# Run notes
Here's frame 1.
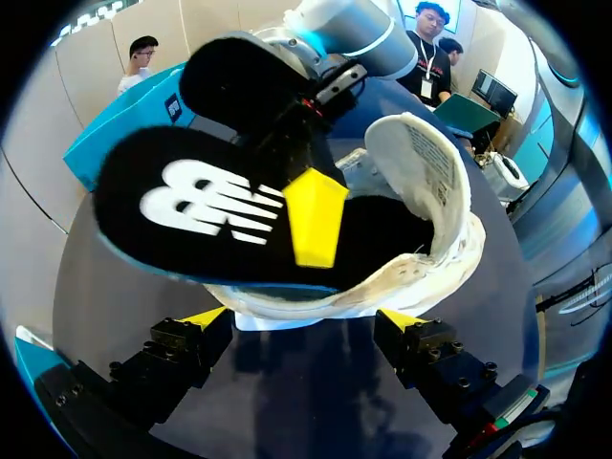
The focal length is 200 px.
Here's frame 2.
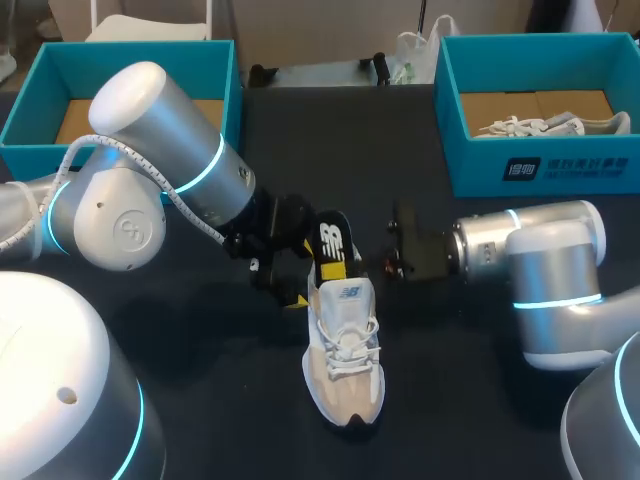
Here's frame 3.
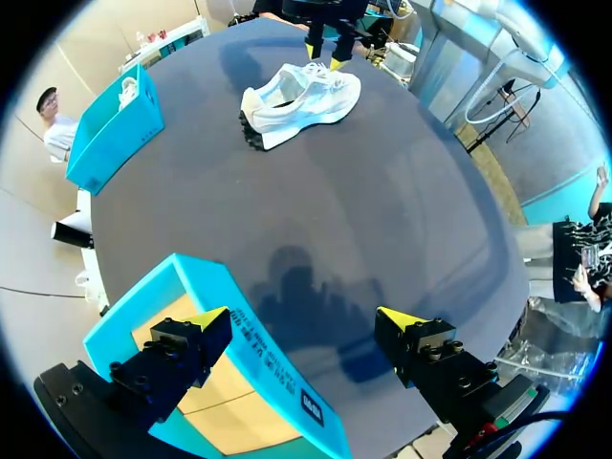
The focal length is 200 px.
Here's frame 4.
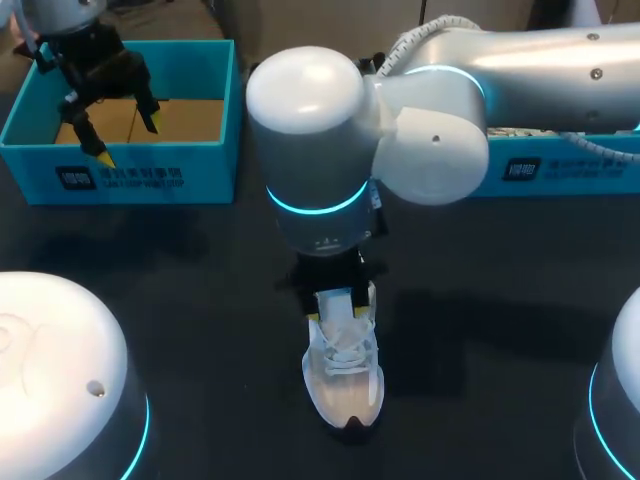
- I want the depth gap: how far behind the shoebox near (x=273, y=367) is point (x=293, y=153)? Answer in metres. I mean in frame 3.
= 0.150
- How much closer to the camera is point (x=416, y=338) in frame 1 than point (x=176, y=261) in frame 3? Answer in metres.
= 0.114
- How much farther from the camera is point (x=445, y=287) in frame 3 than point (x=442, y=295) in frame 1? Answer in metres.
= 0.167
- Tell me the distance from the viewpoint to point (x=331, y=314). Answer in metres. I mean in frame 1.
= 0.108
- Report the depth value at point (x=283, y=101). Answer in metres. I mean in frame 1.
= 0.107
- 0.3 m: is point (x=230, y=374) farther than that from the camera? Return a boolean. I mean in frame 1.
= false
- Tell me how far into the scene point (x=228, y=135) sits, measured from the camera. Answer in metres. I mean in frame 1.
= 0.329
